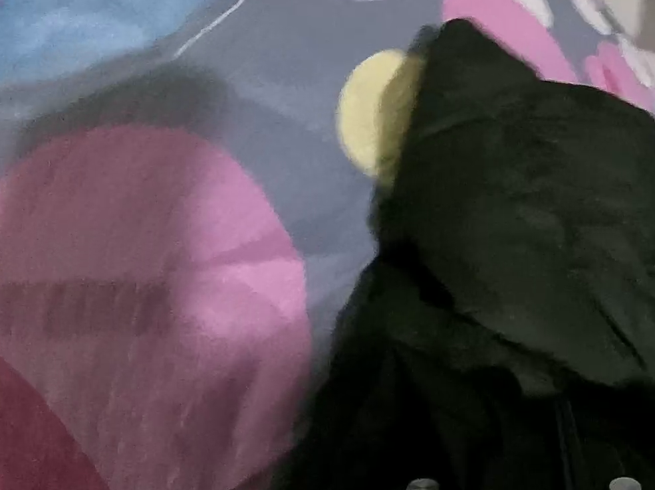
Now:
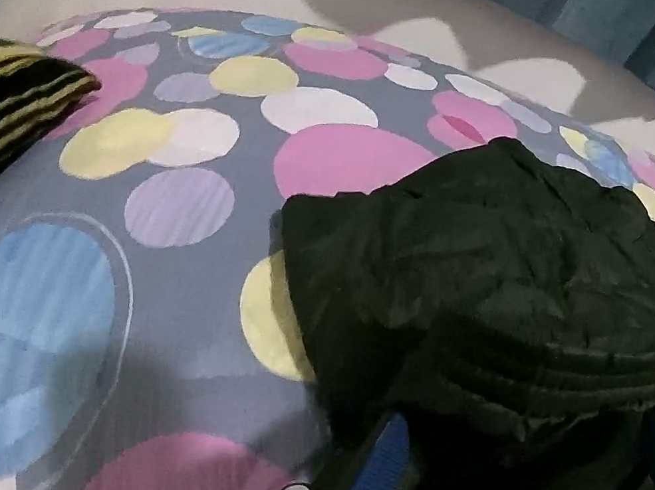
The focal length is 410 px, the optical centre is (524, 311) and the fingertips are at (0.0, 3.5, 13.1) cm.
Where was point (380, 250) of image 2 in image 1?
[522, 117]
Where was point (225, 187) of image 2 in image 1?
out of view
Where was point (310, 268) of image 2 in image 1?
[454, 81]
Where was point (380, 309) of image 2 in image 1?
[502, 162]
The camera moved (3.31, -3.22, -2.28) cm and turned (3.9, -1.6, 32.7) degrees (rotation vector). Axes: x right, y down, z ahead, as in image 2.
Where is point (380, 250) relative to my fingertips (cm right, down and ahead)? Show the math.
Same point in image 1: (522, 117)
Lens distortion: too large to triangulate
Depth ≈ 20.5 cm
Right of the camera ≈ -7.5 cm
Down from the camera ≈ -3.2 cm
From the fingertips = (right, down, depth) − fingertips = (-7.5, -3.2, 20.5) − (0.0, 3.5, 13.1) = (-7.5, -6.7, 7.4) cm
Between the fingers? no
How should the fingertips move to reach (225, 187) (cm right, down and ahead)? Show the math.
Same point in image 1: out of view, so can't triangulate
Depth ≈ 20.2 cm
Right of the camera ≈ -19.2 cm
Down from the camera ≈ -7.9 cm
From the fingertips = (right, down, depth) − fingertips = (-19.2, -7.9, 20.2) − (0.0, 3.5, 13.1) = (-19.2, -11.4, 7.1) cm
Between the fingers? no
